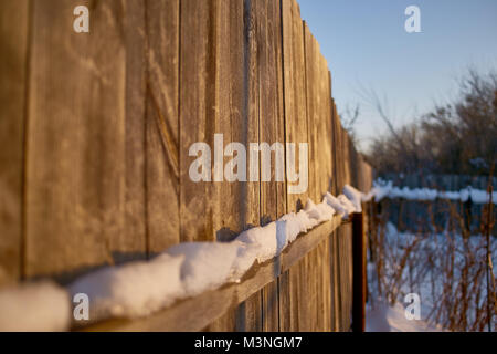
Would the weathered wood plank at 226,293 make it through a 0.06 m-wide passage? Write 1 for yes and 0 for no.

0

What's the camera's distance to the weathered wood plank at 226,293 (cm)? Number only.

167

